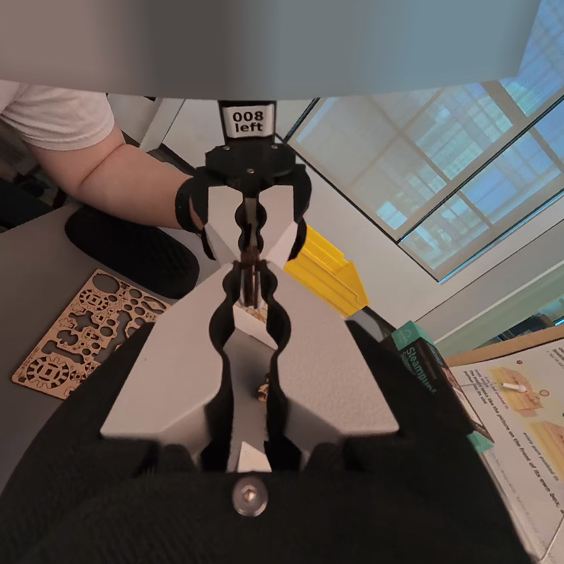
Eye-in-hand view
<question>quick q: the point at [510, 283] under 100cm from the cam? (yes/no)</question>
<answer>No</answer>
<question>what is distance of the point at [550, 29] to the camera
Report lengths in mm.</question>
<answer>It's roughly 2465mm from the lens.</answer>
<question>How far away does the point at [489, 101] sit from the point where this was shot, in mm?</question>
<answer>About 2690mm.</answer>
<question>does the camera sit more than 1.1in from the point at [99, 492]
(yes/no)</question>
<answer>Yes</answer>
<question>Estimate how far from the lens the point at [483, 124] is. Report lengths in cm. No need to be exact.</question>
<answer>Maybe 277cm.</answer>
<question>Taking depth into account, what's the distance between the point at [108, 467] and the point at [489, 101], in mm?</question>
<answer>approx 3505mm</answer>
